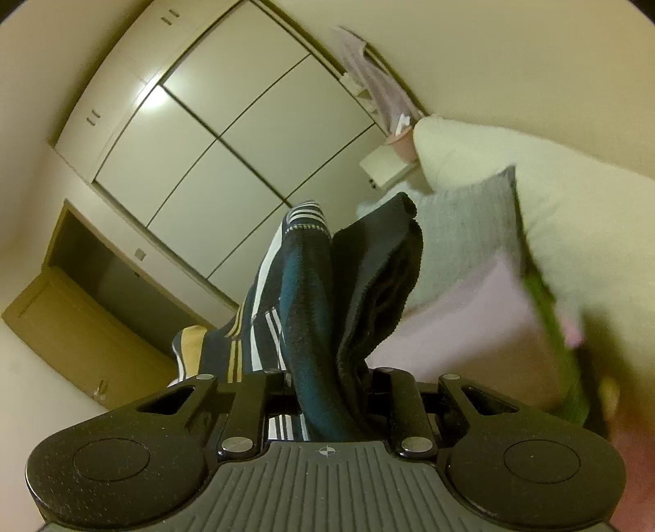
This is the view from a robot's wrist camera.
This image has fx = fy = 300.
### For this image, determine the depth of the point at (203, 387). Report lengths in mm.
About 80 mm

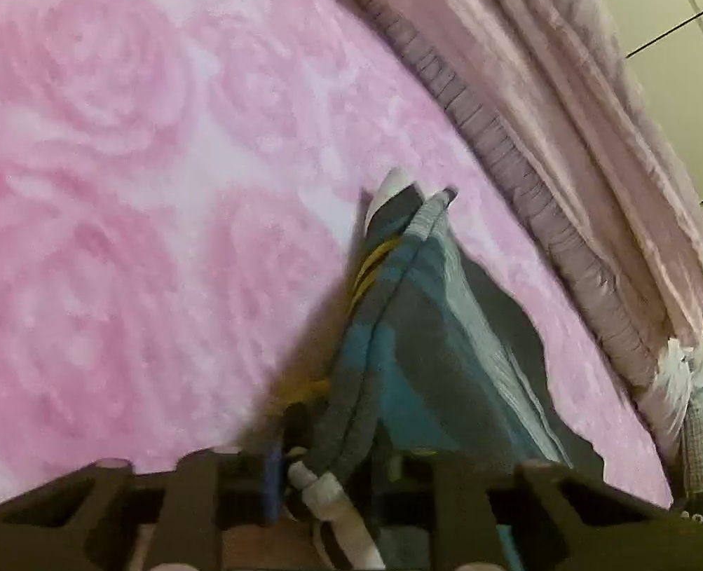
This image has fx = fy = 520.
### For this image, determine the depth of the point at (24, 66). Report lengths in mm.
About 146 mm

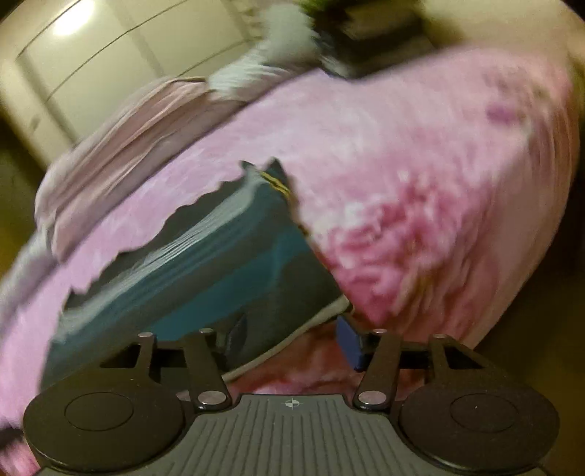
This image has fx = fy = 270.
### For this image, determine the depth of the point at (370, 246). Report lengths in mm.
About 238 mm

